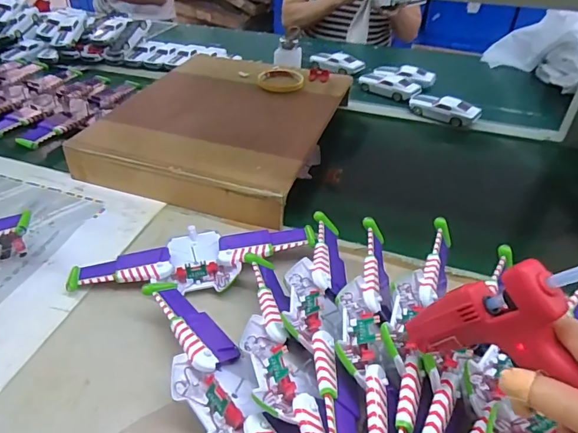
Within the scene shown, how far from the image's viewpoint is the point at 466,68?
120.6 cm

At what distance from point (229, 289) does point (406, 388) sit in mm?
234

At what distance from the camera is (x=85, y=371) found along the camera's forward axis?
441 millimetres

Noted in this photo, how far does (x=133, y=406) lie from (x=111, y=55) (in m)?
0.943

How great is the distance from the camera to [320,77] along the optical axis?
0.907 metres

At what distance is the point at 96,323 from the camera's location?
0.484m

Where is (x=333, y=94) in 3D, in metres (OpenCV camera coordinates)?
(0.081, -0.228, 0.848)

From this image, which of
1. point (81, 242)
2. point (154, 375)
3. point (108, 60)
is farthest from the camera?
point (108, 60)

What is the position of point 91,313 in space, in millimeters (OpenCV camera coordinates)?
(-224, 110, 495)

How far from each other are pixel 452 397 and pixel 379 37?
52.00 inches

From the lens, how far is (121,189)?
686 millimetres

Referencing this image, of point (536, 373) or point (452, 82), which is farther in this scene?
point (452, 82)

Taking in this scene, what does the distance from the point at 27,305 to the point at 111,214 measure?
179mm

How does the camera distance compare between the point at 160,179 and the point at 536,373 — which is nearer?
the point at 536,373

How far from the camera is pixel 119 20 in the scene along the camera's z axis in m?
1.169

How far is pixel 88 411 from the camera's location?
410 mm

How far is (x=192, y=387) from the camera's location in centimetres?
39.1

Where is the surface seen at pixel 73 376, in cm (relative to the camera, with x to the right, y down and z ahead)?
(-21.5, 16.0, 43.5)

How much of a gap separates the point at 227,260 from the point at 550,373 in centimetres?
34.2

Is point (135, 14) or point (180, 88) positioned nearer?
point (180, 88)

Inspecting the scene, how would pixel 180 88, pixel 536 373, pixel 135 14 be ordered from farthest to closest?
pixel 135 14 → pixel 180 88 → pixel 536 373

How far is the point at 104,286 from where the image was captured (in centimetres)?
52.3

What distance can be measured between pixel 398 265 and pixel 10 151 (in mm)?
672
